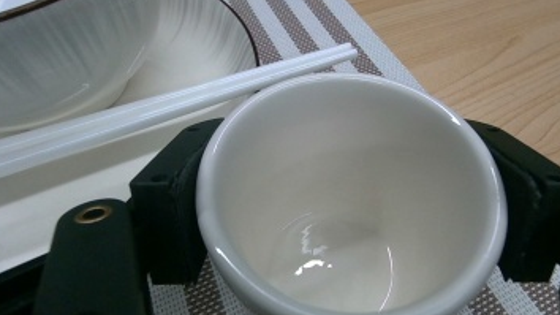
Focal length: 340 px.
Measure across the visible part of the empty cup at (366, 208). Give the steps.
Physical size ≈ 6.8 cm
Edge pixels: (198, 208), (505, 208)
Size in pixels = 505 − 198 = 307 px
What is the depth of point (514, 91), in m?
0.186
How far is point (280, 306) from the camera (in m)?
0.060
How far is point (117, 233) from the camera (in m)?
0.065
